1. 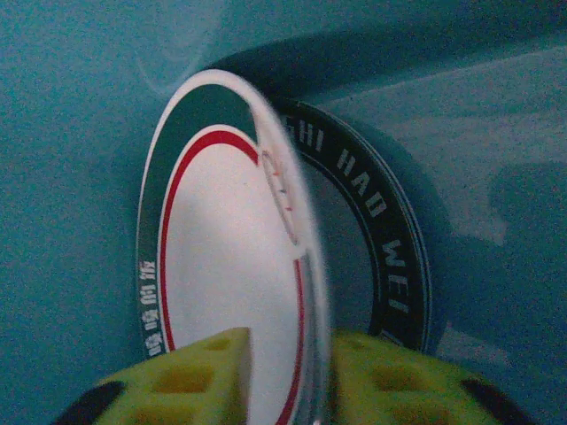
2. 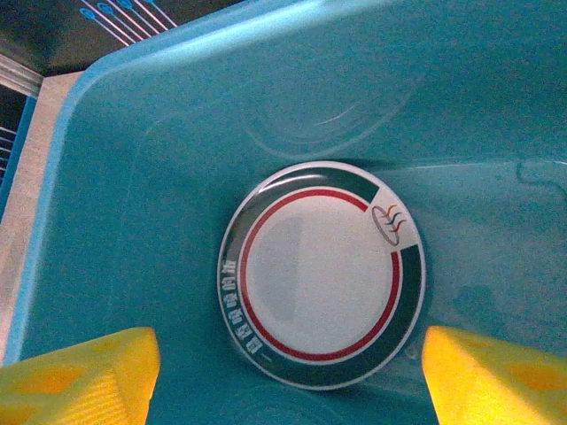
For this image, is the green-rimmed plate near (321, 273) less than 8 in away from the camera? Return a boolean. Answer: false
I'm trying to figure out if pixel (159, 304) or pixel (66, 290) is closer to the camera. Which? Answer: Pixel (66, 290) is nearer the lens.
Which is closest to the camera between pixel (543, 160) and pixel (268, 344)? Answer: Pixel (543, 160), by the look of it.
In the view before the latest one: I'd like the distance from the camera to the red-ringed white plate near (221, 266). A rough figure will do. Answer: It's roughly 7 in from the lens.
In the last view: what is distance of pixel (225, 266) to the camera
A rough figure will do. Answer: Somewhere near 13 in.
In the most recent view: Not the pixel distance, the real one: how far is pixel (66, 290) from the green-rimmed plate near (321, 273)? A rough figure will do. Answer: ~7 in
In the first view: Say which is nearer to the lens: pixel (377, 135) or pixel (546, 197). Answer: Pixel (546, 197), I think.
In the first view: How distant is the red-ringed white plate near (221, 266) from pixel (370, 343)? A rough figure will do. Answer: 4 in or so.
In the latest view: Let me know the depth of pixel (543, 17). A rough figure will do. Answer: About 5 in from the camera.
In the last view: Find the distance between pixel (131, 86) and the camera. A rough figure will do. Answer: It's about 8 in away.
